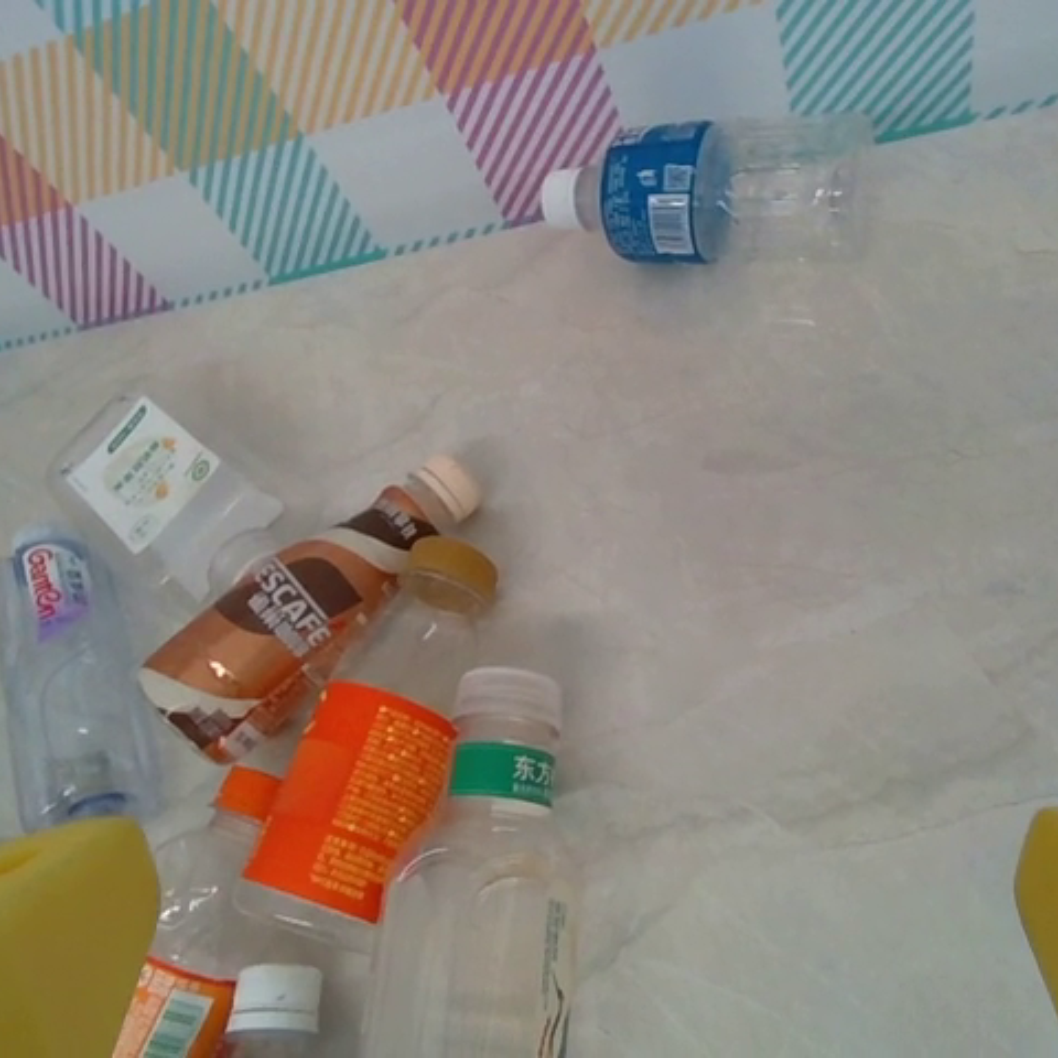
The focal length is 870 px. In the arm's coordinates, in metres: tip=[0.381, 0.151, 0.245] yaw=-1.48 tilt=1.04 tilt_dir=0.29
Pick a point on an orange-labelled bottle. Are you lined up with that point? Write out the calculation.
Orange-labelled bottle: at (349, 794)
Going straight down, the gripper lands at: (805, 994)
Error right in the image ≈ -0.142 m
Error up in the image ≈ 0.062 m
Image right, in the arm's axes = (cos(yaw), sin(yaw)) = (cos(-1.48), sin(-1.48)) = (0.091, -0.996)
Image up, in the arm's axes = (-sin(yaw), cos(yaw)) = (0.996, 0.091)
Move = error right * image right + error up * image up = -0.142 * (0.091, -0.996) + 0.062 * (0.996, 0.091) = (0.049, 0.147) m
New position = tip + move = (0.381, 0.151) + (0.049, 0.147) = (0.430, 0.298) m
Length of the move = sqrt(0.049^2 + 0.147^2) = 0.155 m
Lined up (within 0.02 m)? 0.155 >= 0.02, so no
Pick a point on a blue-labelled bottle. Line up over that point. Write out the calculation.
Blue-labelled bottle: at (691, 188)
Going straight down, the gripper lands at: (805, 994)
Error right in the image ≈ 0.001 m
Error up in the image ≈ 0.322 m
Image right, in the arm's axes = (cos(yaw), sin(yaw)) = (cos(-1.48), sin(-1.48)) = (0.091, -0.996)
Image up, in the arm's axes = (-sin(yaw), cos(yaw)) = (0.996, 0.091)
Move = error right * image right + error up * image up = 0.001 * (0.091, -0.996) + 0.322 * (0.996, 0.091) = (0.321, 0.028) m
New position = tip + move = (0.381, 0.151) + (0.321, 0.028) = (0.702, 0.179) m
Length of the move = sqrt(0.321^2 + 0.028^2) = 0.322 m
Lined up before the move (within 0.02 m)? 0.322 >= 0.02, so no
